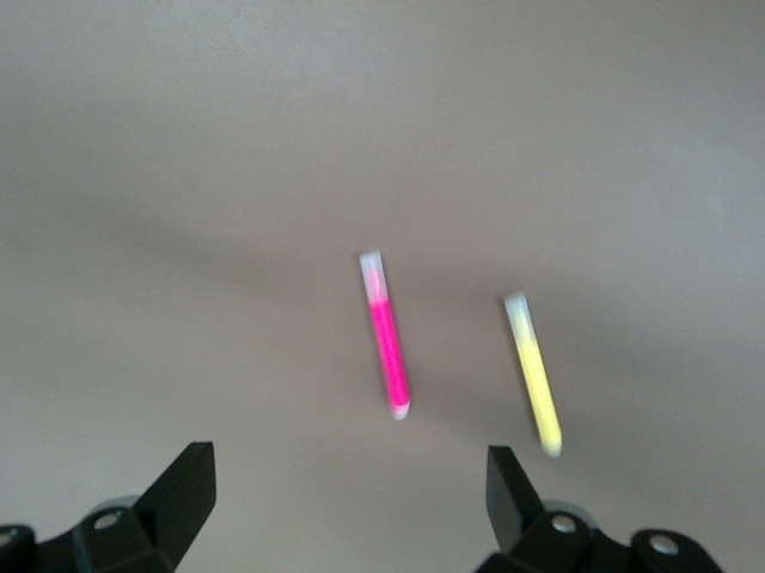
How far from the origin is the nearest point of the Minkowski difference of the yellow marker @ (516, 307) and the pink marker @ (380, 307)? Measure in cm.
8.2 cm
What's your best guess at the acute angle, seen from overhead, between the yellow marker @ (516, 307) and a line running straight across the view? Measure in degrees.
72 degrees
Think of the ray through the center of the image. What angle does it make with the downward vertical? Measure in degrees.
16 degrees
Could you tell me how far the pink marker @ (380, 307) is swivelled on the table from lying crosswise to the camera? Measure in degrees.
79 degrees
